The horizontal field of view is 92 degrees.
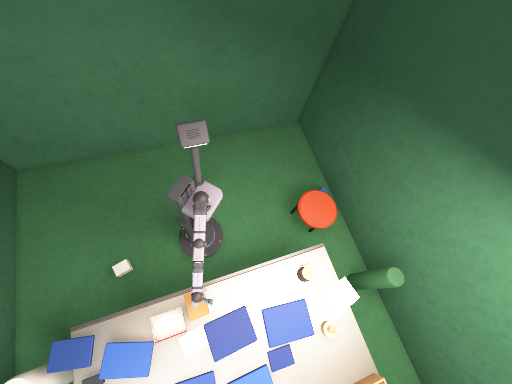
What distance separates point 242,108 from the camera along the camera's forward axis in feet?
9.897

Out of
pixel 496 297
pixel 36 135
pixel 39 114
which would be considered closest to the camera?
pixel 496 297

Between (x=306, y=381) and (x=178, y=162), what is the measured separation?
2.550 m

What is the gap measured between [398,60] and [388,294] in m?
2.290

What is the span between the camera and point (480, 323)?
1801 mm

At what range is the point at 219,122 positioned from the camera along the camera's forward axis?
10.226 feet

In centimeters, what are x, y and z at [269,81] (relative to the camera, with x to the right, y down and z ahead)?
(15.1, -123.6, 275.1)

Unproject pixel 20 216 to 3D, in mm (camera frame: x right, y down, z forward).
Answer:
(-2448, 255, 2556)

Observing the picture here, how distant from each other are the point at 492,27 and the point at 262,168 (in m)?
2.319

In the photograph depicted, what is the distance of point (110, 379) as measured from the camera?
1.600m

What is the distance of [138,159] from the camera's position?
301.3 cm

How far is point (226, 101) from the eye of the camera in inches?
110.94

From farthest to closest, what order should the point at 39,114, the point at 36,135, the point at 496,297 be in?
the point at 36,135, the point at 39,114, the point at 496,297

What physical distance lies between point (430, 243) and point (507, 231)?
1.852 feet

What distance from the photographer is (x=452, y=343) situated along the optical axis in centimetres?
206.3

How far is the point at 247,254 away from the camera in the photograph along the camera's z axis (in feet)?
9.073

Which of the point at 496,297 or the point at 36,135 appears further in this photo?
the point at 36,135

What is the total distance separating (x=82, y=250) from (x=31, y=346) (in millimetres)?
861

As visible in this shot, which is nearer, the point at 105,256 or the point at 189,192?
the point at 189,192

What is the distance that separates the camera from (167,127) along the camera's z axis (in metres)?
2.892

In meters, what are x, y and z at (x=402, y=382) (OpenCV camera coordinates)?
(1.490, 1.938, 2.501)

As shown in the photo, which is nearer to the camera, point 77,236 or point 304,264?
point 304,264

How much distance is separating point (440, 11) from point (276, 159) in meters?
2.098
